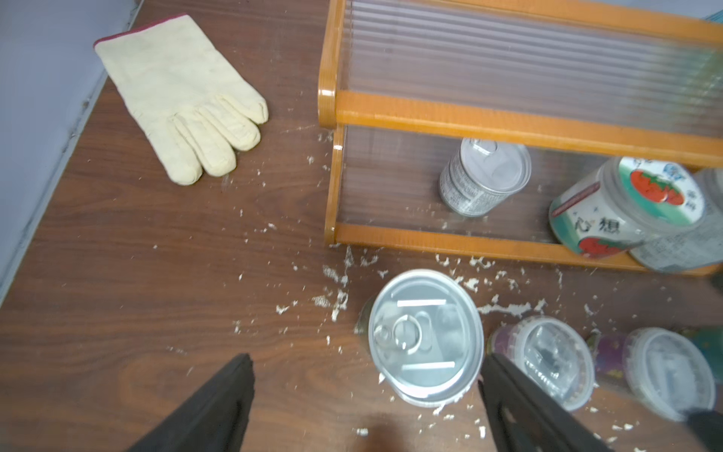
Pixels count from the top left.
Is the tin at (425,336) beyond where the jaws end up after a 2cm advance along their pointing direction? (Y/N)
Answer:
Y
Is the separation between the cream glove and the tool tip below 80cm? (Y/N)
Answer:
Y
What lateral offset do the fingertips have to make up to be aligned with the tin at (425,336)? Tell me briefly.
Answer:
Looks like 3.9cm to the right.
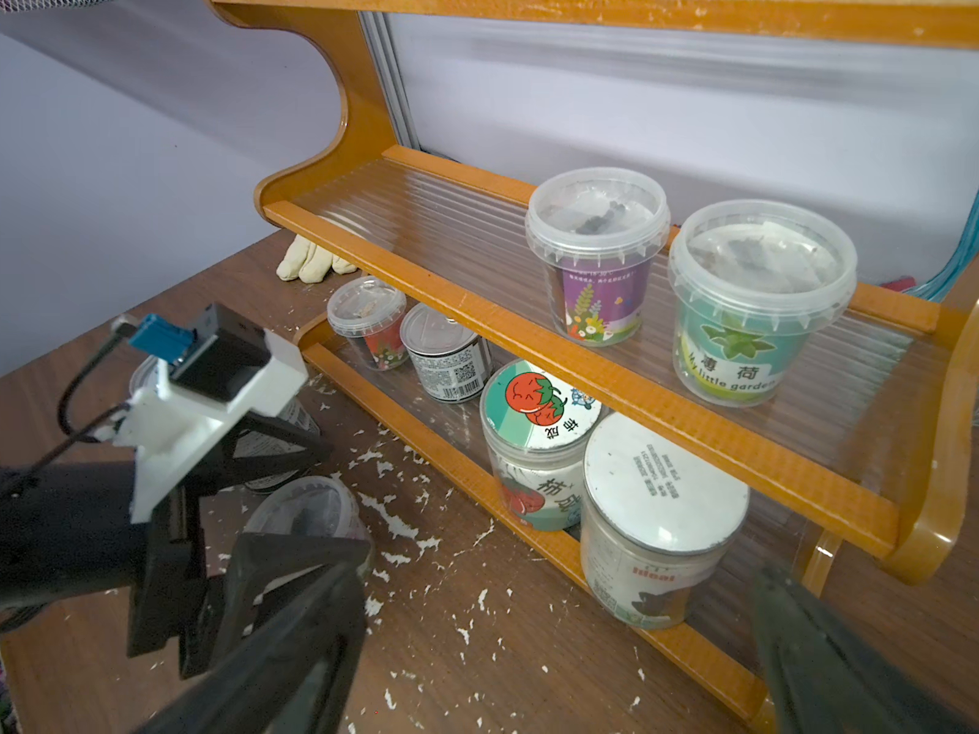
Is the white-lidded jar at (600,218) beyond where the jaws end up after a 20cm advance along their pointing direction? (Y/N)
Answer:
N
What lateral offset do the fingertips have to make up to be aligned with the white-lidded jar at (600,218)? Tell me briefly.
Answer:
Looks like 2.2cm to the right.
